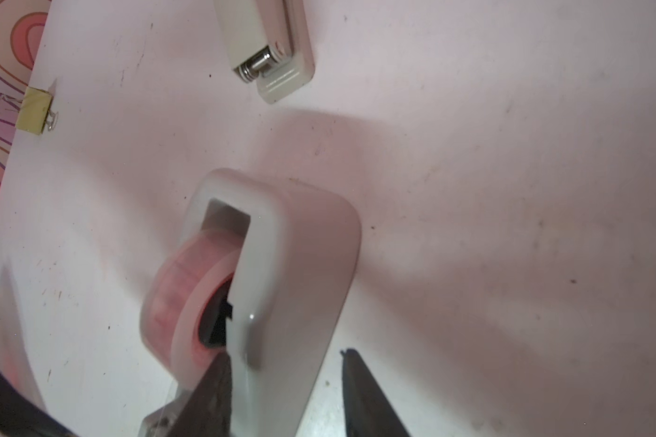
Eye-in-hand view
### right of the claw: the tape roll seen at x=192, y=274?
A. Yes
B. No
B.

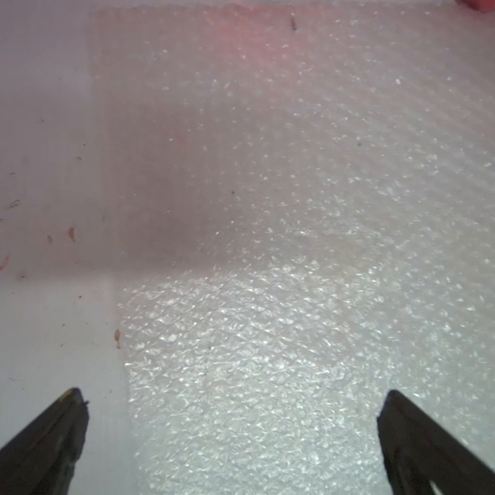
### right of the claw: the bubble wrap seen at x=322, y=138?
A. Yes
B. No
A.

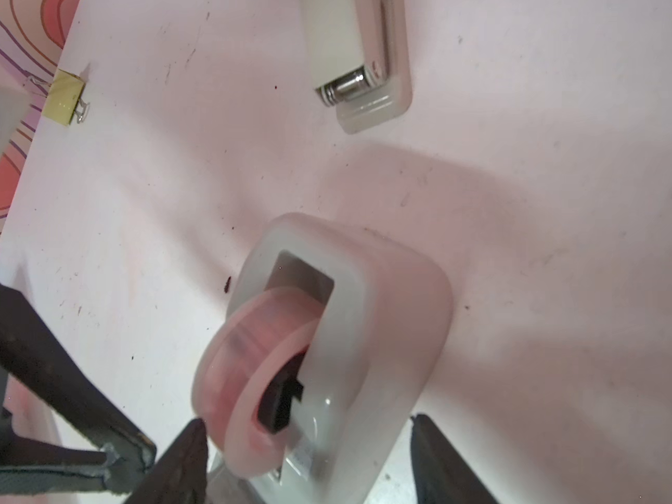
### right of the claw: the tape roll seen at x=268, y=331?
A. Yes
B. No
B.

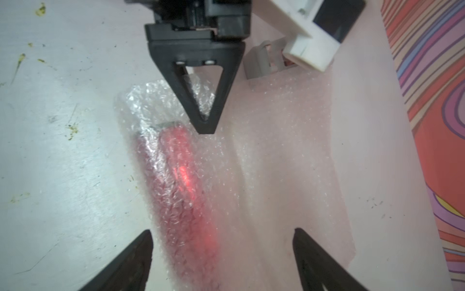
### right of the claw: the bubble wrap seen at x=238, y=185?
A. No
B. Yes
B.

